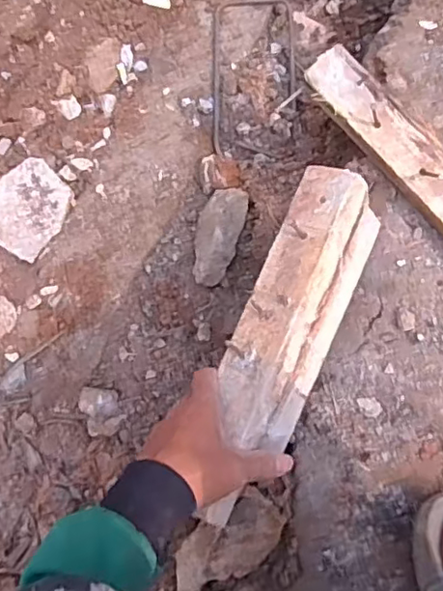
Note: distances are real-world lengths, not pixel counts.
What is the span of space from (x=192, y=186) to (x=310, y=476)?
39.9 centimetres

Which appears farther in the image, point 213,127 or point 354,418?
point 213,127

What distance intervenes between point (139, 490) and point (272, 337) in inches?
6.78

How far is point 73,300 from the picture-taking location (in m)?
0.763

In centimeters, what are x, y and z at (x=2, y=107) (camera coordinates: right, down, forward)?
(-29.0, -24.8, 74.8)

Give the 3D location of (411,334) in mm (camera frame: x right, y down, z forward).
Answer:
(190, 38, 588)

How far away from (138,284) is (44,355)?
15.0 cm

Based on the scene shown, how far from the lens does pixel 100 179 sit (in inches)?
30.99

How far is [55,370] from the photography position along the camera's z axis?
2.482 feet

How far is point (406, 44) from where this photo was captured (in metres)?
0.629

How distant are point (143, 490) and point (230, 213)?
0.389 metres

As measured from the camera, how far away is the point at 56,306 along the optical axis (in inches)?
29.97

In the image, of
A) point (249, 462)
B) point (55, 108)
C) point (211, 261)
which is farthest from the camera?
point (55, 108)

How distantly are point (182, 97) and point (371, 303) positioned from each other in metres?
0.402

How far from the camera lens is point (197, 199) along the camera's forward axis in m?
0.777

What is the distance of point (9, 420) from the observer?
745 mm

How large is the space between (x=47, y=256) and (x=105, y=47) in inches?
12.20

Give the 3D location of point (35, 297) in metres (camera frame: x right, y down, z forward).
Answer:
(-0.243, 0.002, 0.763)

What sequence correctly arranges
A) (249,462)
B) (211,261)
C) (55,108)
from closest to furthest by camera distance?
1. (249,462)
2. (211,261)
3. (55,108)

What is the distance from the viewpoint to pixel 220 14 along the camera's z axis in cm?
81.0

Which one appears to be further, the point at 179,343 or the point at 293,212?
the point at 179,343

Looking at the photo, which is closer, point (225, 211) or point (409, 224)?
point (409, 224)

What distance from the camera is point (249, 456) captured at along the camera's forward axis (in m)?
0.483
